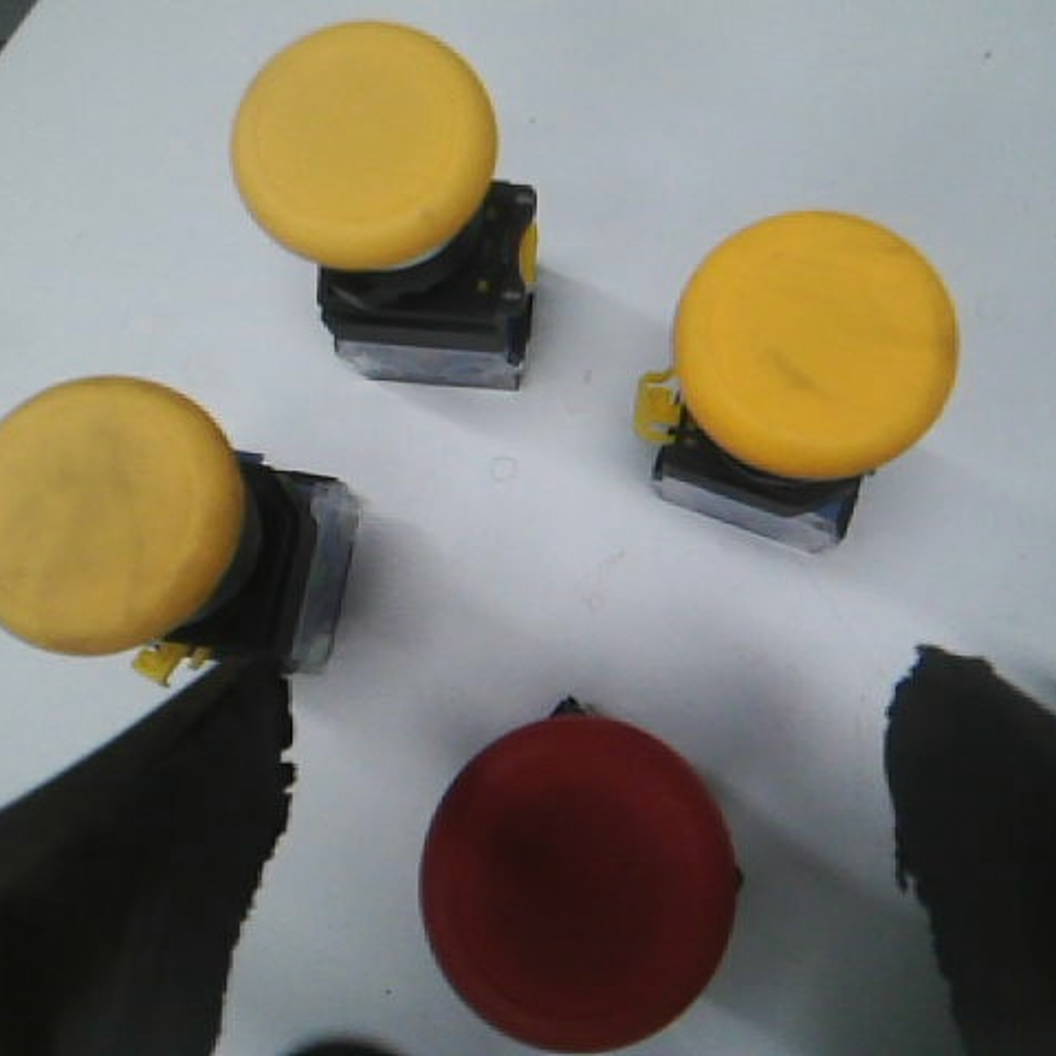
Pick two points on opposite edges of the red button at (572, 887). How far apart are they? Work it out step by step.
True size ≈ 3.8 cm
Edge pixels: (436, 955), (720, 814)
Size in pixels = √((720 − 436)² + (955 − 814)²) = 317 px
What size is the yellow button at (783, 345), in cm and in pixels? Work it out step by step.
True size ≈ 3.7 cm
Edge pixels: (676, 345), (955, 345)
Size in pixels = 955 − 676 = 279 px
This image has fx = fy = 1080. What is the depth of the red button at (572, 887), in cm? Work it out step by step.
Depth = focal length × true size / size in pixels = 1080 × 3.8 / 317 = 12.9 cm
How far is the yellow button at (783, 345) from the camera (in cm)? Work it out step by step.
Depth = focal length × true size / size in pixels = 1080 × 3.7 / 279 = 14.3 cm
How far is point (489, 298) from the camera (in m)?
0.19
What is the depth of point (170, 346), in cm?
22.9
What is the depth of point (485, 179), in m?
0.15
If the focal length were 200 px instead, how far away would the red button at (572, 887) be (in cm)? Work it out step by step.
Depth = focal length × true size / size in pixels = 200 × 3.8 / 317 = 2.4 cm
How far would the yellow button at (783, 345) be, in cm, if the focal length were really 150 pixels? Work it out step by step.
Depth = focal length × true size / size in pixels = 150 × 3.7 / 279 = 2.0 cm
